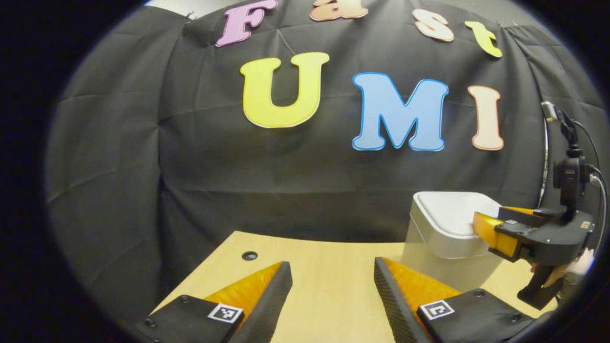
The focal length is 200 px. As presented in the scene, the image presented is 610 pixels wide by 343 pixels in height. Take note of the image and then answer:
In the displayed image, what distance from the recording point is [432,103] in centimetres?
56.7

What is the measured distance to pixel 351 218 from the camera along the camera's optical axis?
2.317 ft

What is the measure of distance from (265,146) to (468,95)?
877 mm

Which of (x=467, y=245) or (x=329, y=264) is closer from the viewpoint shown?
(x=467, y=245)

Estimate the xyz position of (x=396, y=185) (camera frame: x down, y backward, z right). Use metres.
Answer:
(0.057, -0.651, 0.336)

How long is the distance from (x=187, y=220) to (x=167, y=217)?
0.405 feet

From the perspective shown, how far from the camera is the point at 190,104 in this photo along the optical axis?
715 millimetres

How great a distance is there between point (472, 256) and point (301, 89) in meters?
0.718

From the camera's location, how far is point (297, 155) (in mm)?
691

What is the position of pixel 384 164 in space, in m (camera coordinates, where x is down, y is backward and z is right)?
(-0.031, -0.643, 0.284)

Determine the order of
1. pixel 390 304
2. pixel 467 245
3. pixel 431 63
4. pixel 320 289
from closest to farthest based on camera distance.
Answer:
pixel 390 304 < pixel 467 245 < pixel 320 289 < pixel 431 63

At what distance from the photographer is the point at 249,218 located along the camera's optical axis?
77.7 centimetres

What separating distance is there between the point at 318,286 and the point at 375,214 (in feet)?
1.261

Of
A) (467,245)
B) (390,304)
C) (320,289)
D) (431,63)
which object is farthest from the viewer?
(431,63)

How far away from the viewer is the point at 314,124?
661mm

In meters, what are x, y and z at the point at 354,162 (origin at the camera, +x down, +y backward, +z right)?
(-0.037, -0.662, 0.176)

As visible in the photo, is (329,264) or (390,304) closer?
(390,304)

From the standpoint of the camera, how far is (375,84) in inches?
23.43

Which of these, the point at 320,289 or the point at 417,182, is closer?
the point at 320,289

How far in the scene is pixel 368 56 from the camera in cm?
58.4

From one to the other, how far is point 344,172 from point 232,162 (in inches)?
17.26

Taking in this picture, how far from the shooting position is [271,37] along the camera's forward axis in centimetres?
61.7

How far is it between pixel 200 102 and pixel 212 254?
695 millimetres
